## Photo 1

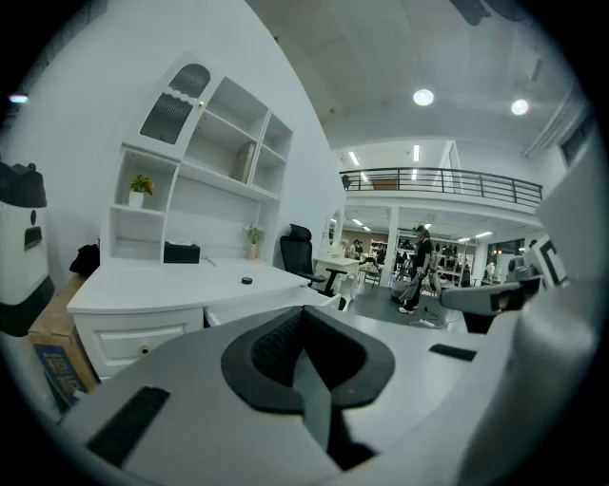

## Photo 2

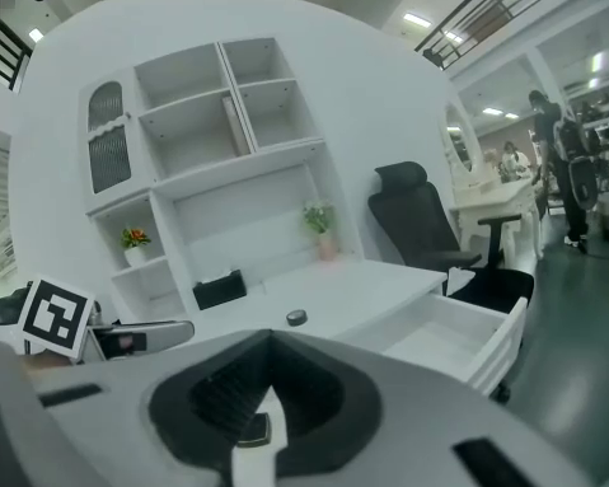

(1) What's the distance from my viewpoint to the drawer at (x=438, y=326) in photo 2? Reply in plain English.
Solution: Maybe 1.4 feet.
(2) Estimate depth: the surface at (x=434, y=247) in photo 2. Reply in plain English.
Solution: Estimated at 3.2 feet.
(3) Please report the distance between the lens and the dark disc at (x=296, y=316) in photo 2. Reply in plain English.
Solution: 1.4 feet, roughly.
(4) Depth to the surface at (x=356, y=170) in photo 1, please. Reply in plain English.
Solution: It's about 14.3 feet away.
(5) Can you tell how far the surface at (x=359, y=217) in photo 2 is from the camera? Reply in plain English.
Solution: The surface at (x=359, y=217) in photo 2 sits about 3.3 feet away.
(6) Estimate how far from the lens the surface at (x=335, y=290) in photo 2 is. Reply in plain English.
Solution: Close to 1.9 feet.
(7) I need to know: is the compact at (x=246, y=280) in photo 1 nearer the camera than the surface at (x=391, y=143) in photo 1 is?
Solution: Yep.
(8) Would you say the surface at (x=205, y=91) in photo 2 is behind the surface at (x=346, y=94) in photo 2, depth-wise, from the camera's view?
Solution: Nope.
